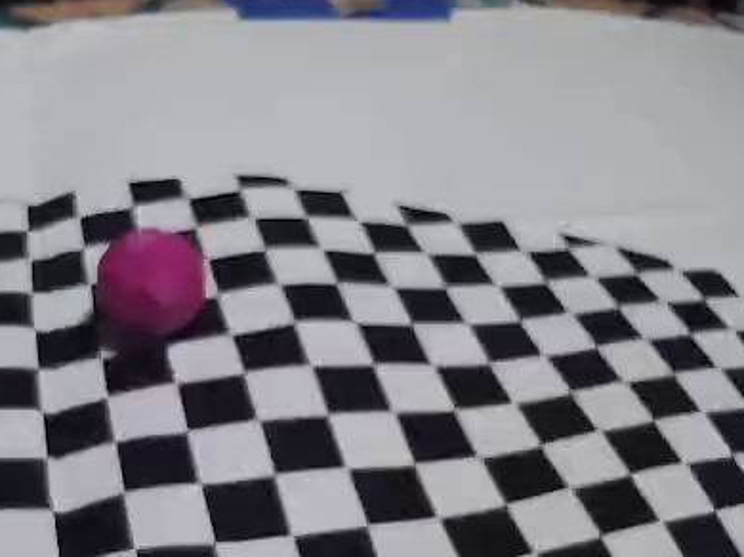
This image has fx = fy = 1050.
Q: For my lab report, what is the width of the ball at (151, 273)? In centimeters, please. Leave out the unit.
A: 3.1
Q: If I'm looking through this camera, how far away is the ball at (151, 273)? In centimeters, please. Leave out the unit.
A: 29.9
